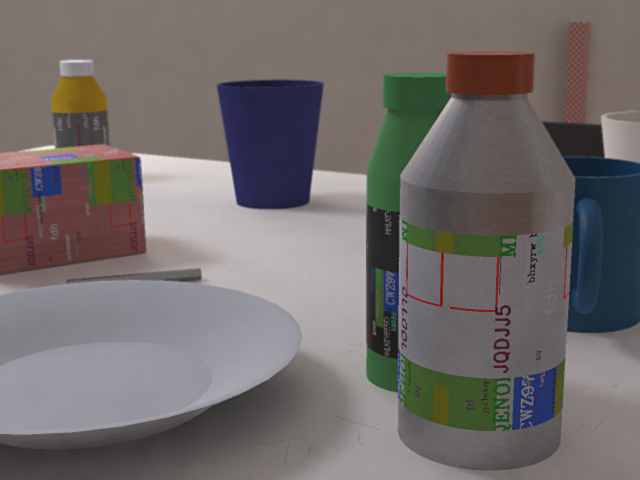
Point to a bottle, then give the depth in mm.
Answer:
[79, 107], 858 mm

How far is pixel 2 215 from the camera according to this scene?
566 millimetres

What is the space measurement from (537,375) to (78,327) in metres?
0.232

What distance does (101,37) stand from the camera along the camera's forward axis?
10.215 ft

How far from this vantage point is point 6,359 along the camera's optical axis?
1.377 feet

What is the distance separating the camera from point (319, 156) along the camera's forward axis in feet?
11.138

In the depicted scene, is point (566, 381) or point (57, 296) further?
point (57, 296)

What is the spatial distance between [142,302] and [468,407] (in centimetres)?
20.2

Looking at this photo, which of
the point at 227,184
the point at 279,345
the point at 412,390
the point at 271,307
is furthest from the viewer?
the point at 227,184

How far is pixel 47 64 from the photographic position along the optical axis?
3.091 m

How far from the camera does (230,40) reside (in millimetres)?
3220

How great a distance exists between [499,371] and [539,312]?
0.024m

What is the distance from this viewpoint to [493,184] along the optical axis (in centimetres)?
30.2

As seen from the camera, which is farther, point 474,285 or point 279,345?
point 279,345

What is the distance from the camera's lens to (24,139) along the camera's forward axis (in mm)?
3128

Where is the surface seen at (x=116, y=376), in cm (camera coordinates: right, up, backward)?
(-8.8, -5.9, -40.1)

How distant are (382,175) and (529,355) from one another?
9.9 cm

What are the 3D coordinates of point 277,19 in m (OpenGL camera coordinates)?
(-0.149, 0.771, -3.243)
